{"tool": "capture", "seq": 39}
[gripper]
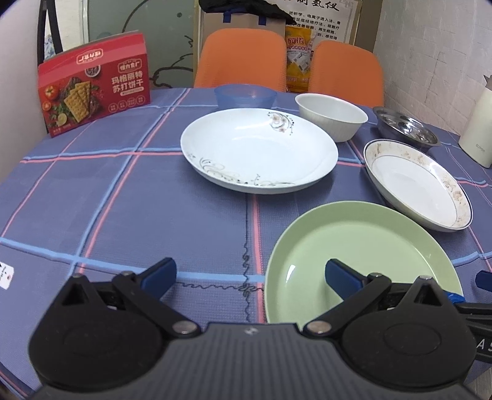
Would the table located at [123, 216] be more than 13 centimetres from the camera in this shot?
yes

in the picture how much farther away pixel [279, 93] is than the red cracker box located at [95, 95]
15.1 centimetres behind.

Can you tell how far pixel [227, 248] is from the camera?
The depth is 17.5 centimetres.

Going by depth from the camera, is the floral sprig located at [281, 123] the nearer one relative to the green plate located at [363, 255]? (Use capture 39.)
no

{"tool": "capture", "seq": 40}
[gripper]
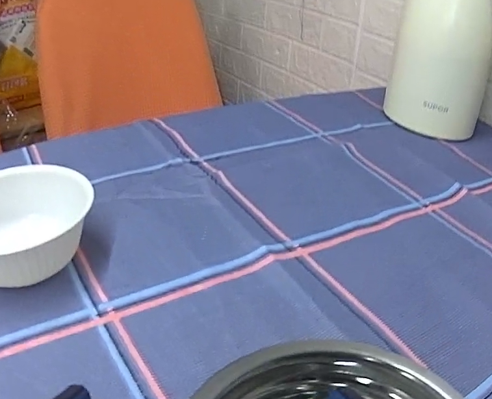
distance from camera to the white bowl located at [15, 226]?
Looks like 34.4 centimetres.

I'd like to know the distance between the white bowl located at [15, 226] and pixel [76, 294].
About 9.3 centimetres apart.

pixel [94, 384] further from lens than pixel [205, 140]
no

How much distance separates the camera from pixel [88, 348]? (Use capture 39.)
It's 4.0 centimetres away.

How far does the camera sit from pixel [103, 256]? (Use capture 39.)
That's 15.5 centimetres.

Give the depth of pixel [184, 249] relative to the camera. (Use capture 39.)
I'd estimate 17.1 centimetres.

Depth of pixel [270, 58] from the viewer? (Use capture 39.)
I'd estimate 74.7 centimetres.

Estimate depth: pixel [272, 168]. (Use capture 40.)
Pixel [272, 168] sits about 46.3 centimetres away.

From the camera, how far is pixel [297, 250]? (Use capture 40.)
Maybe 35.5 centimetres.

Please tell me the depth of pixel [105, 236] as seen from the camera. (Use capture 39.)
It's 17.0 centimetres away.

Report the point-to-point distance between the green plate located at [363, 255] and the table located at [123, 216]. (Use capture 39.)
Looks like 21.7 centimetres.

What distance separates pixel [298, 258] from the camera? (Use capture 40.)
Pixel [298, 258] sits about 34.6 centimetres away.

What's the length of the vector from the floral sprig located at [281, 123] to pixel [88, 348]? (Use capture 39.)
Best guess: 32.0 centimetres.

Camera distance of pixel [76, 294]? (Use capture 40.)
29.7 centimetres.

